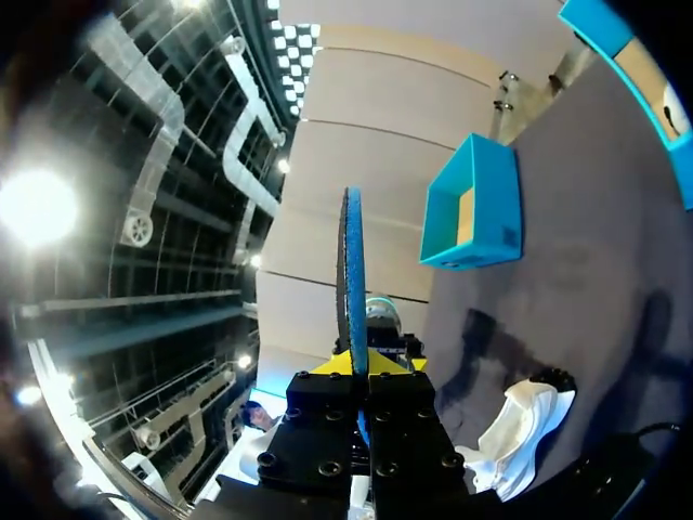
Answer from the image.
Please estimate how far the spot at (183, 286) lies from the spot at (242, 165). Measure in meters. 3.083 m.
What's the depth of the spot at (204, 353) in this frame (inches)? 170.3 in.
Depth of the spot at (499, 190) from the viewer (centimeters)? 43.6 cm.
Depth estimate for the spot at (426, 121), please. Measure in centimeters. 166.8 cm.
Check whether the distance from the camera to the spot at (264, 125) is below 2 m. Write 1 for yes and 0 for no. 0
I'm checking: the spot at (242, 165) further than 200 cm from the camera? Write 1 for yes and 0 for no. 1
